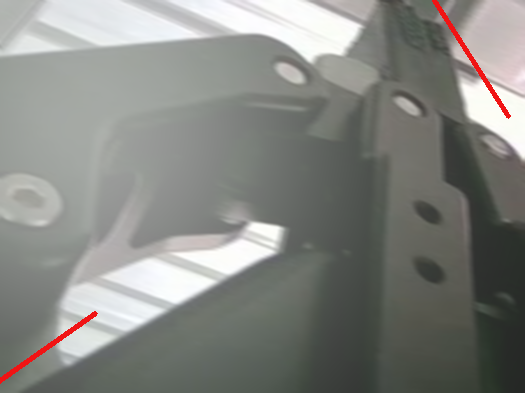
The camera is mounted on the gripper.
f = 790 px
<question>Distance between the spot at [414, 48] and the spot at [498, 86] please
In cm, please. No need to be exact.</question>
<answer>My estimate is 27 cm.</answer>
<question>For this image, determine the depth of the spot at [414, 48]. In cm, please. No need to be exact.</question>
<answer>The depth is 15 cm.</answer>
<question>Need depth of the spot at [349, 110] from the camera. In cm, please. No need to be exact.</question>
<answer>Close to 12 cm.</answer>
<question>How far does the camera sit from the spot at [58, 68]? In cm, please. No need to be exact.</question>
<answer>The spot at [58, 68] sits about 10 cm away.</answer>
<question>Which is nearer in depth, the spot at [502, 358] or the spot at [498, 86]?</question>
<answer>The spot at [502, 358] is nearer the lens.</answer>
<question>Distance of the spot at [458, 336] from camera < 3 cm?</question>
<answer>no</answer>
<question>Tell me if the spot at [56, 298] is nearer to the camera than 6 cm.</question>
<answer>no</answer>
